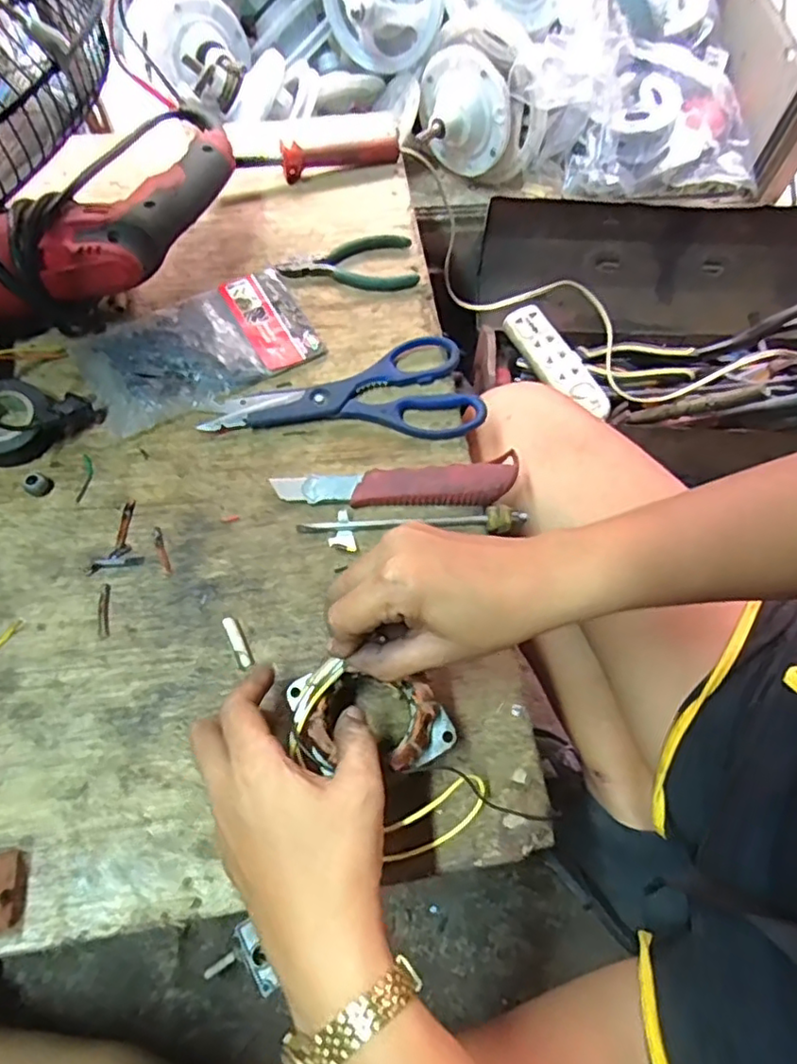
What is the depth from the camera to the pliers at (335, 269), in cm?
52.6
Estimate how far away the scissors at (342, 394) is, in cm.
46.9
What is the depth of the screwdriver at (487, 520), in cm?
43.4
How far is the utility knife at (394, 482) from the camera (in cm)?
44.3
